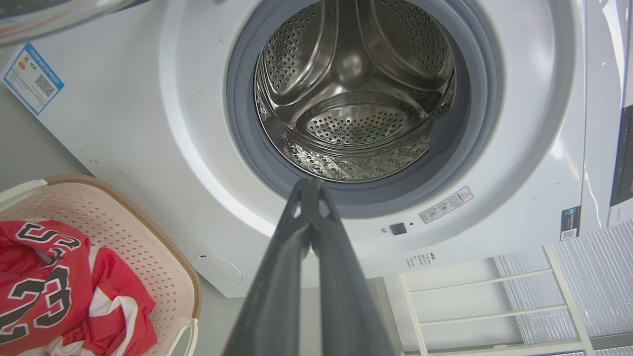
Find the distance between the spot at pixel (127,54) and the spot at pixel (462,219). Measure in centimeters. Leave out the unit.
52
Which is farther out, the spot at pixel (257,214) or the spot at pixel (349,41)?
spot at pixel (349,41)
how far away is the spot at pixel (201,265) from the camera in this shot
Measure in centimeters. Leave out the unit.
54
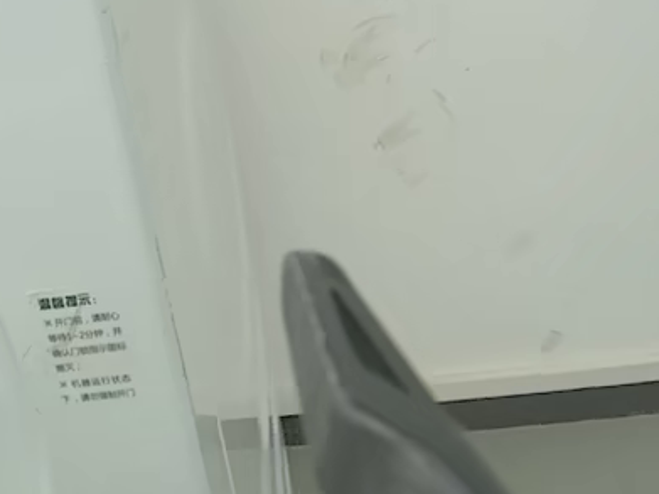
Find the distance between the spot at pixel (71,300) and the spot at pixel (570,120). Measure in centimeters. Leave out the unit.
74
Which is farther out, the spot at pixel (194,223) or the spot at pixel (305,103)?
spot at pixel (305,103)
how far away is the spot at pixel (184,137) from the camera in this shot
Measure in centimeters. Leave out the unit.
41
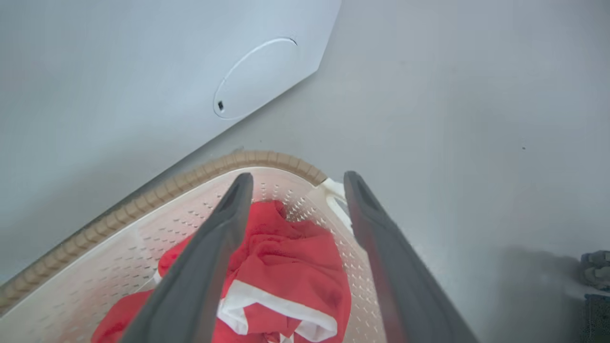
Find the distance between the spot at pixel (558,152) and the spot at pixel (129,187). Measure in centimeters. Leave out the unit.
67
Which is farther out, the spot at pixel (465,295) or the spot at pixel (129,187)?
spot at pixel (465,295)
how far away is the spot at pixel (60,134) from the camera in this shot
Measure in centimeters. Leave out the unit.
14
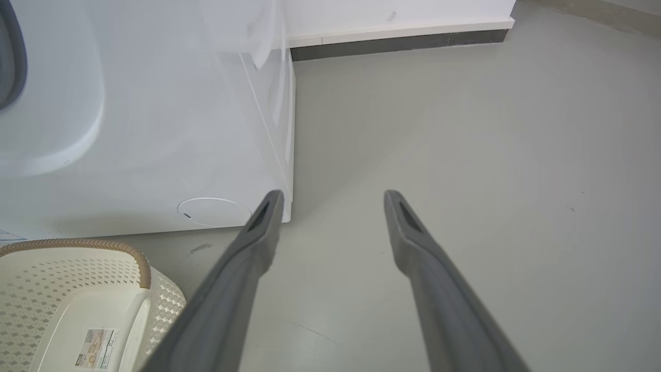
Find the distance between the spot at pixel (113,196) and the spot at pixel (193,320). Measure in centimeters. Leave out the unit.
41
Which is farther out, the spot at pixel (193,320) or the spot at pixel (469,111)?
spot at pixel (469,111)
how far away is the spot at pixel (120,155) from the camera in this shot
Measure in centimeters. Leave out the unit.
29
